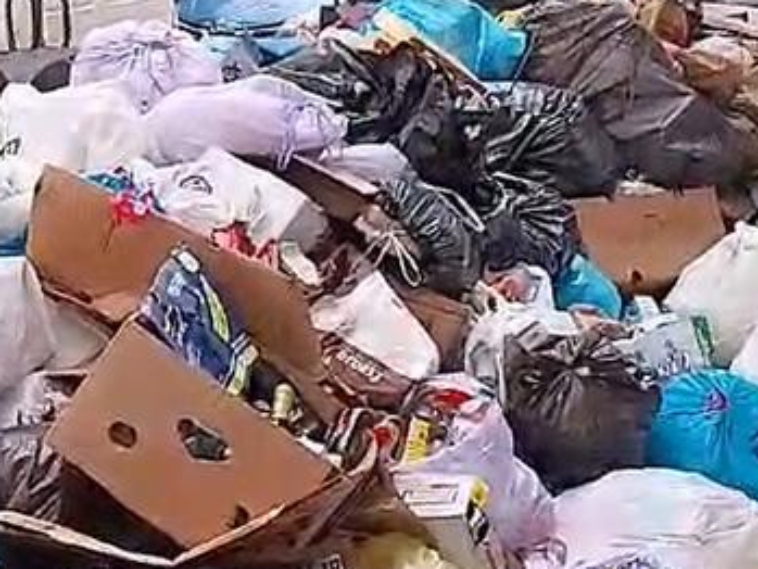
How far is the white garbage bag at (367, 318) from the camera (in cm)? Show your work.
Edges: (342, 288), (415, 380)
Physical span ≈ 28.1 cm
Span in pixels = √((415 - 342)² + (380 - 288)²) = 117 px
Focal length ≈ 1720 px
Distance = focal length · physical span / span in pixels = 1720 · 28.1 / 117 = 413.1 cm
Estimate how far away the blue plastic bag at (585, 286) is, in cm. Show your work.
Edges: (554, 299), (625, 299)
Physical span ≈ 21.0 cm
Span in pixels = 625 - 554 = 71 px
Distance = focal length · physical span / span in pixels = 1720 · 21.0 / 71 = 508.7 cm
